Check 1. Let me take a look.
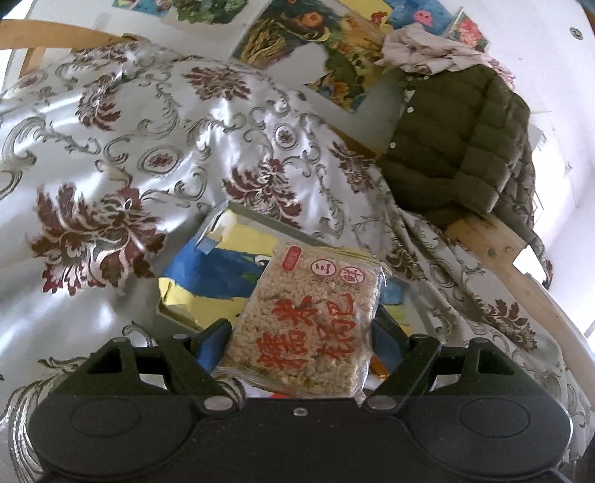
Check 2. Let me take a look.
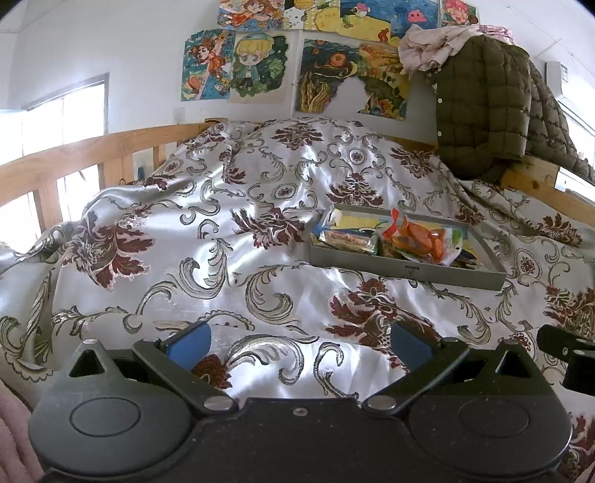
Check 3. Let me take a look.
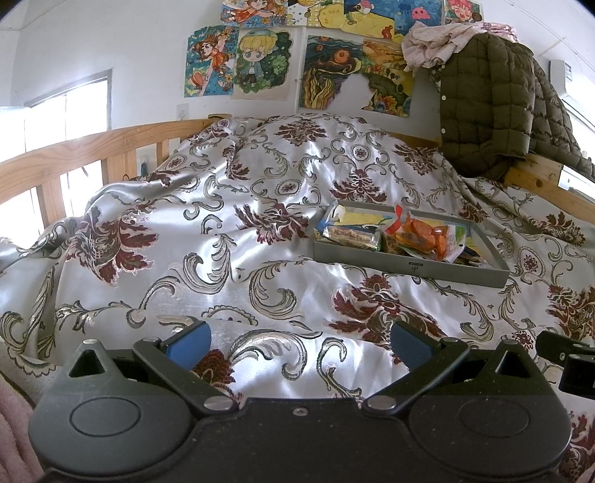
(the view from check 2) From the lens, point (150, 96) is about 107 cm away.
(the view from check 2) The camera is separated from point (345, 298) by 35 cm.
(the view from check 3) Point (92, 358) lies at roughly 7 cm from the camera.
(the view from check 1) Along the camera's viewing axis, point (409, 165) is 79 cm out.
